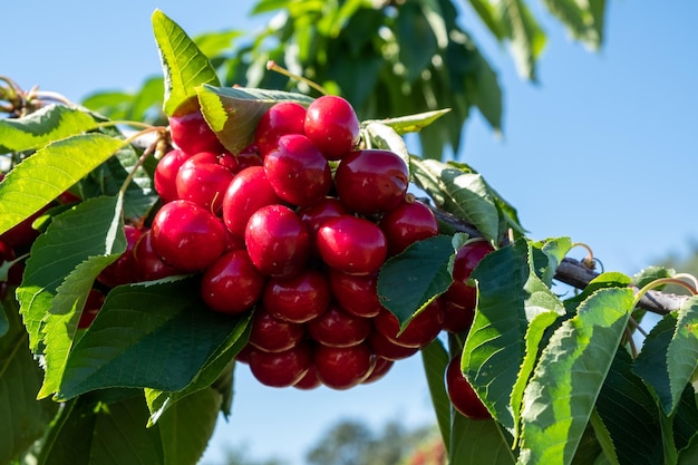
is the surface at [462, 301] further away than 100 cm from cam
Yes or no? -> No.
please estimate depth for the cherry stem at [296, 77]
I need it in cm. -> 46.9 cm.
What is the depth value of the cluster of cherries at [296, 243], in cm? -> 42.0 cm.
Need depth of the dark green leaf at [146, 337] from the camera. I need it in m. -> 0.418 m.
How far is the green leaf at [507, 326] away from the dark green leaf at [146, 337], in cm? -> 11.9 cm.
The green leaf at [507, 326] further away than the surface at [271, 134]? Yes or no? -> No.
